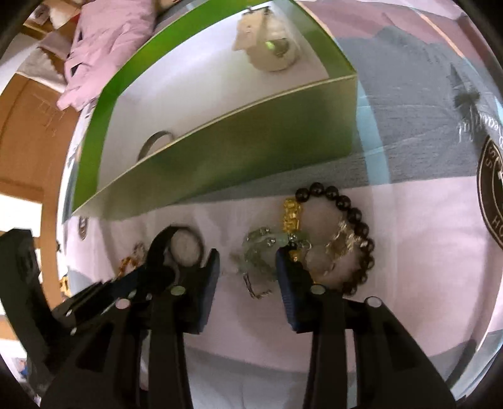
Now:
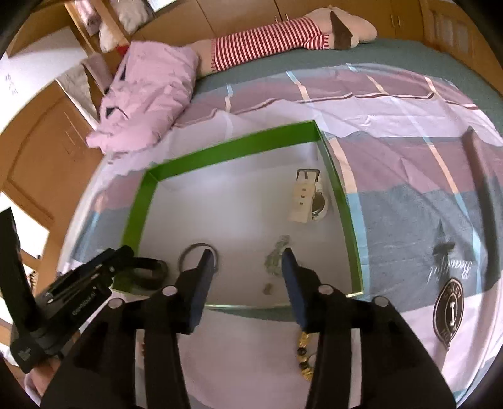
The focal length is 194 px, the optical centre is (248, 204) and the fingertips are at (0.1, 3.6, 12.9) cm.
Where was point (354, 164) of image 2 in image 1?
[326, 18]
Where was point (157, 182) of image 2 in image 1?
[117, 98]
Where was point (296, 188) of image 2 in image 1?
[240, 24]
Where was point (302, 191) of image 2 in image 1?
[249, 23]
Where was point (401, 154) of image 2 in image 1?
[384, 11]
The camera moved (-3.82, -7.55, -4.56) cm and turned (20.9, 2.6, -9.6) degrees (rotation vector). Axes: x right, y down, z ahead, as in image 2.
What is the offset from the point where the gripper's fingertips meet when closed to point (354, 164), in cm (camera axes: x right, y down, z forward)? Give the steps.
Same point in image 1: (326, 18)
Lens distortion: too large to triangulate
Depth by eye ≈ 23.4 cm
Right of the camera ≈ 14.6 cm
Down from the camera ≈ -5.6 cm
From the fingertips = (right, down, depth) - fingertips = (14.6, -5.6, 23.4) - (0.1, 3.6, 12.9) = (14.5, -9.2, 10.5) cm
Between the fingers? no
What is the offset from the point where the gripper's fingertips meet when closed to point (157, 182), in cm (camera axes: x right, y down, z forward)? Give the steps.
Same point in image 1: (117, 98)
Lens distortion: too large to triangulate
Depth by eye ≈ 30.6 cm
Right of the camera ≈ -15.7 cm
Down from the camera ≈ -3.8 cm
From the fingertips = (right, down, depth) - fingertips = (-15.7, -3.8, 30.6) - (0.1, 3.6, 12.9) = (-15.8, -7.4, 17.7) cm
Between the fingers? no
